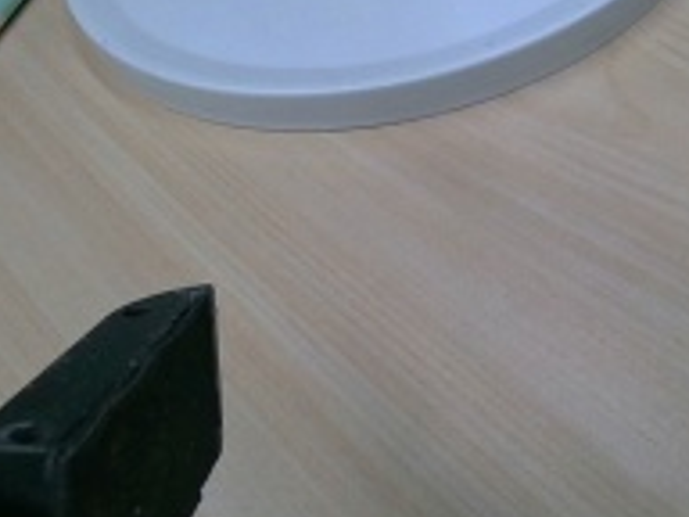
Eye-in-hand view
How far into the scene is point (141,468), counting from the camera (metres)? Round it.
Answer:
0.08
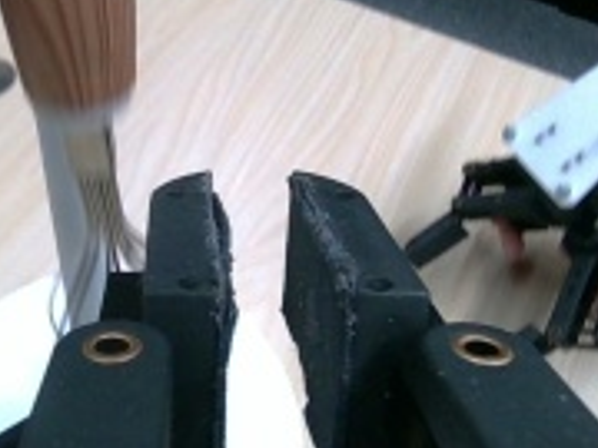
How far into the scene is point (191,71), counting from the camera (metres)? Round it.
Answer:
0.57
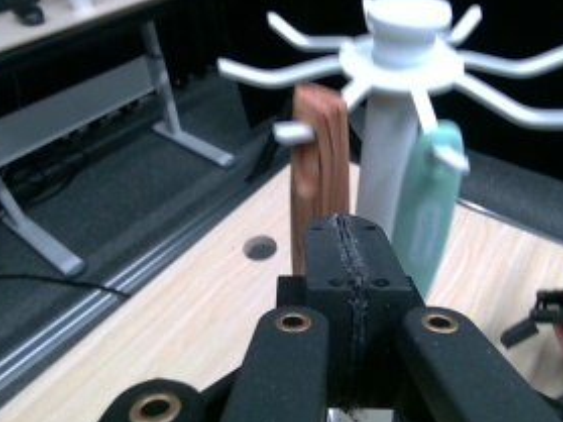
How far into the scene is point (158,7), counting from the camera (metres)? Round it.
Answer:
1.24
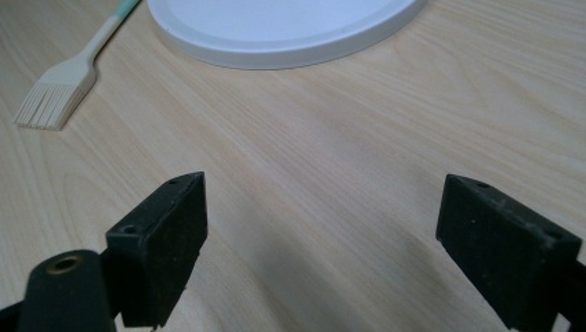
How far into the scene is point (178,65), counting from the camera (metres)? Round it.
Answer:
0.19
